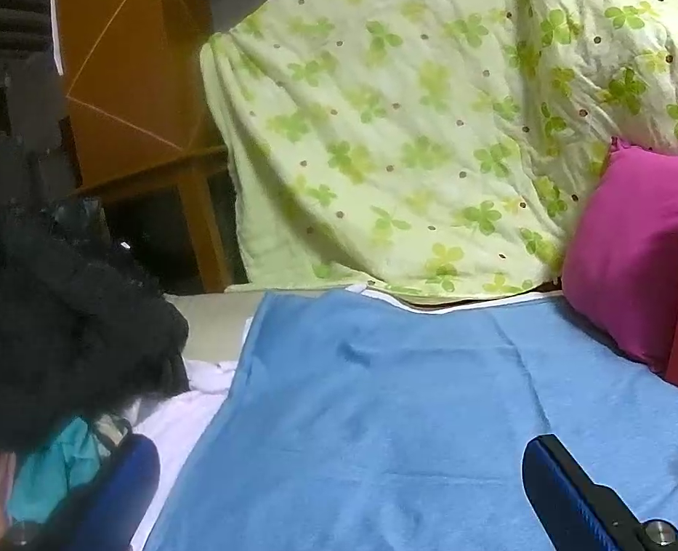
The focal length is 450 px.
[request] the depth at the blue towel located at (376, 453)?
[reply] 56.5 cm
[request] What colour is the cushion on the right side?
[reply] The cushion is bright pink, close to magenta.
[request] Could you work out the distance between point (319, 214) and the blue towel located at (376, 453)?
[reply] 69.6 cm
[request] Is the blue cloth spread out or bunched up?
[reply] Spread out, with some wrinkles
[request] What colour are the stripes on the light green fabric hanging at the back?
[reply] That fabric has no stripes; it has a pattern of clover-like leaves and small dots.
